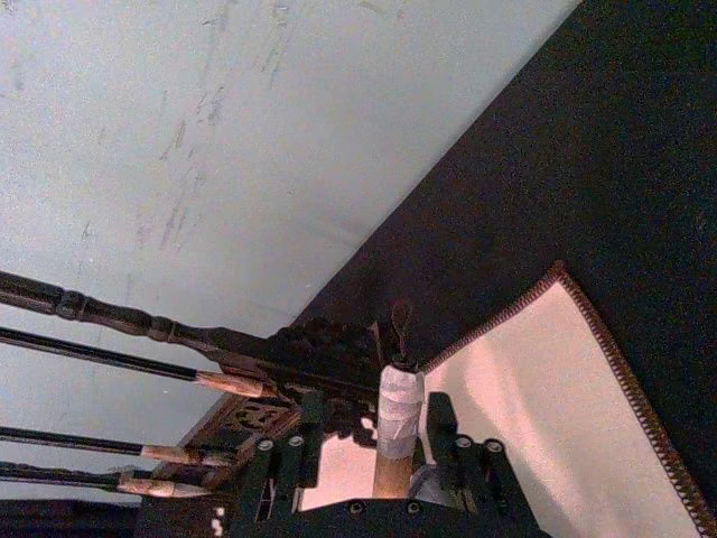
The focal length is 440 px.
Work out how far the spot at pixel x=542, y=404 is from the camera's viewpoint. Give it in cm. 21
From the camera, how far is the spot at pixel x=157, y=116? Give it in cm. 31
Taking depth into account, what's the distance between the spot at pixel x=175, y=405 and the spot at pixel x=145, y=126? Give it in cm. 46
How distant is the spot at pixel x=157, y=116 from the spot at pixel x=266, y=30? Give it in cm. 10
Range to the spot at pixel x=266, y=30? Give it in cm. 27
how much further back is the spot at pixel x=542, y=30 compared to the spot at pixel x=678, y=368
Give it in cm. 12
